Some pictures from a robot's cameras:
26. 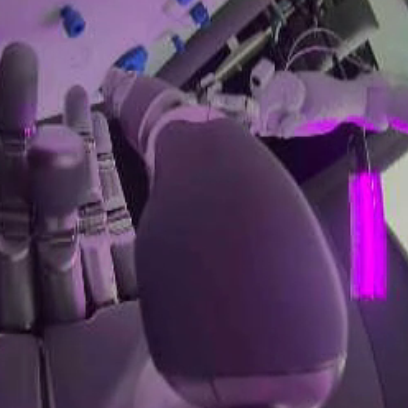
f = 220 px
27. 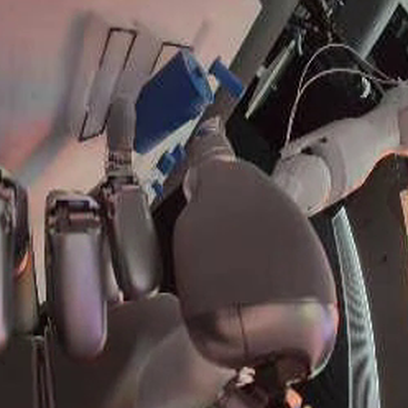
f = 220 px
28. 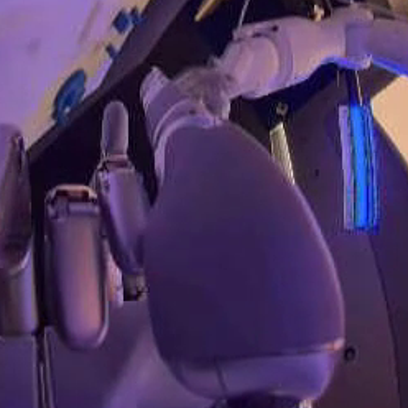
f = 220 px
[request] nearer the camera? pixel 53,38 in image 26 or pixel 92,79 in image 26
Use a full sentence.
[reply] Comparing pixel 53,38 in image 26 and pixel 92,79 in image 26, the smaller distance from the camera belongs to pixel 53,38 in image 26.
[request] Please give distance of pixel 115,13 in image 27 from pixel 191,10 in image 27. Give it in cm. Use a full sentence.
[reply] The estimated distance from pixel 191,10 in image 27 to pixel 115,13 in image 27 is 7.2 centimeters.
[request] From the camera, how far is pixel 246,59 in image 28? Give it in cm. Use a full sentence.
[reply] Pixel 246,59 in image 28 appears at a camera distance of 35.5 centimeters.
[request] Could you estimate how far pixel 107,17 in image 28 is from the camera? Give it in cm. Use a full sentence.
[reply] Measured from the camera, pixel 107,17 in image 28 is 20.6 centimeters away.
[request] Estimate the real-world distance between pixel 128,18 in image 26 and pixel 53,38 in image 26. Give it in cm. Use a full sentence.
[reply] Measured point to point, pixel 128,18 in image 26 and pixel 53,38 in image 26 are 8.5 centimeters apart.
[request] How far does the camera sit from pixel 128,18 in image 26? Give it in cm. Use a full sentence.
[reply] The range from the camera to pixel 128,18 in image 26 is 17.6 centimeters.
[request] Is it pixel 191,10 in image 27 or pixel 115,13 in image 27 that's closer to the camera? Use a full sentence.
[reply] Measured from the camera, the closer of pixel 191,10 in image 27 and pixel 115,13 in image 27 is pixel 115,13 in image 27.
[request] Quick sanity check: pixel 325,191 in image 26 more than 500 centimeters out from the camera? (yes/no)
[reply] No.
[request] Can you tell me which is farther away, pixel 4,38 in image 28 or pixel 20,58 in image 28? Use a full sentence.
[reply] For pixel 4,38 in image 28 versus pixel 20,58 in image 28, the deeper object is pixel 20,58 in image 28.
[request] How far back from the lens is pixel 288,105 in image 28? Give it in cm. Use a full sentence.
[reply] The distance from the camera to pixel 288,105 in image 28 is 304.1 centimeters.
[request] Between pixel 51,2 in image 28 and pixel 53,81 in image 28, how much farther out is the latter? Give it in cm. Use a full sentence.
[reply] Along the optical axis, pixel 53,81 in image 28 lies beyond pixel 51,2 in image 28 by 9.4 centimeters.
